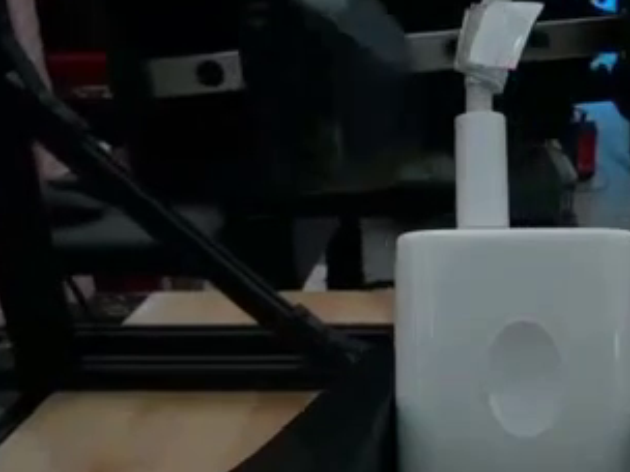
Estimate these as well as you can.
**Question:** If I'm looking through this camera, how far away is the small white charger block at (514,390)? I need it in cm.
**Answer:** 8.1cm.

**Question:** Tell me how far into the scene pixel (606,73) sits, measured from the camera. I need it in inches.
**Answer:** About 6.9in.

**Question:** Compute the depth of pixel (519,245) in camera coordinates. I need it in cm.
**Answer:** The camera is 8.4cm from pixel (519,245).

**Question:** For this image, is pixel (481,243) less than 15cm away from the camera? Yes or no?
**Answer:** yes

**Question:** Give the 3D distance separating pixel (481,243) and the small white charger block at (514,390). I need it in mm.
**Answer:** Somewhere around 19mm.

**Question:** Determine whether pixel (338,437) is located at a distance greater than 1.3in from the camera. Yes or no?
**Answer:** yes

